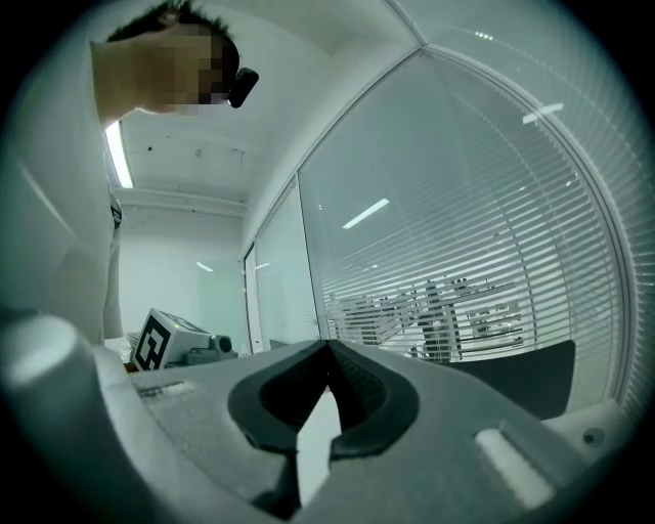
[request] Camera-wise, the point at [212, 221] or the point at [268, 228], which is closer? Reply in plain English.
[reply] It's the point at [268, 228].
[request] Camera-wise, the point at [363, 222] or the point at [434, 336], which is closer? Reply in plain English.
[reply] It's the point at [434, 336].
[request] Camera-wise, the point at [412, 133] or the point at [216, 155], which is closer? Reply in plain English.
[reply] It's the point at [412, 133].
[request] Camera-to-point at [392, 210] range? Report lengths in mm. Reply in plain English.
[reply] 540 mm.
